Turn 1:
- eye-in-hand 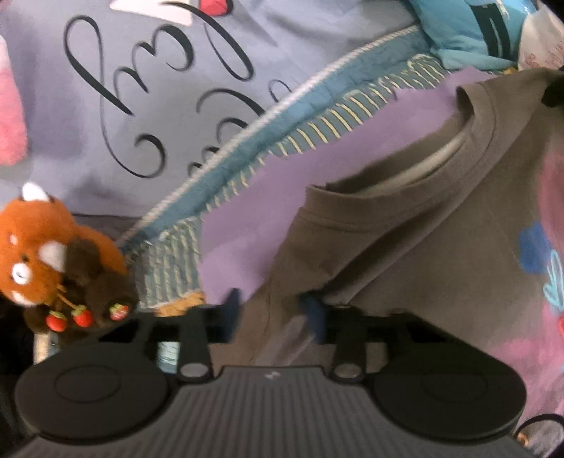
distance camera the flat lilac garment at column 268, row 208 The flat lilac garment at column 268, row 208 is at a depth of 0.233 meters.
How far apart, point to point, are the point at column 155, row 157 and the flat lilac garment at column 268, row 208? As the crow flies, the point at column 155, row 157 to the flat lilac garment at column 268, row 208 is 0.190 meters.
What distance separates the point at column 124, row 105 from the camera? The z-distance from the camera to the point at column 124, row 105 is 0.263 meters.
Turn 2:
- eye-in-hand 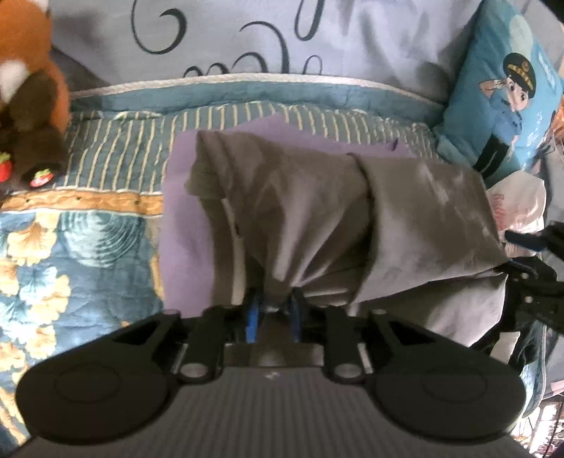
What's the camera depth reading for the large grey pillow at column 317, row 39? The depth of the large grey pillow at column 317, row 39 is 0.255 meters.
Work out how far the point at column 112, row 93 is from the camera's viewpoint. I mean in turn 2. Measured from the camera, the point at column 112, row 93 is 0.252 meters away.
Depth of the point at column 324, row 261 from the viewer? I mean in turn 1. Looking through the camera, the point at column 324, row 261 is about 0.146 meters away.
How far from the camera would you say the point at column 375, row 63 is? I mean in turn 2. The depth of the point at column 375, row 63 is 0.288 meters.
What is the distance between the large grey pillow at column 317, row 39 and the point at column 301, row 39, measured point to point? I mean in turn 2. The straight-line distance between the large grey pillow at column 317, row 39 and the point at column 301, row 39 is 0.020 meters.
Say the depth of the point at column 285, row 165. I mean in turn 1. The depth of the point at column 285, row 165 is 0.255 meters.
